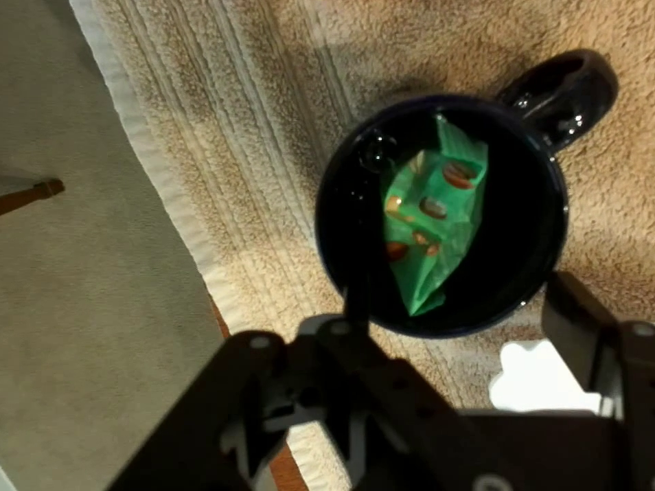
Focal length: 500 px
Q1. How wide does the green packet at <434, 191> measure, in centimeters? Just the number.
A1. 3.7

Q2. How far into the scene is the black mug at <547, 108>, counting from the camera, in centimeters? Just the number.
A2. 17.1

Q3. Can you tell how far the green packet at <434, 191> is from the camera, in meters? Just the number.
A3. 0.174

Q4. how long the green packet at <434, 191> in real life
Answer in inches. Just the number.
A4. 2.3

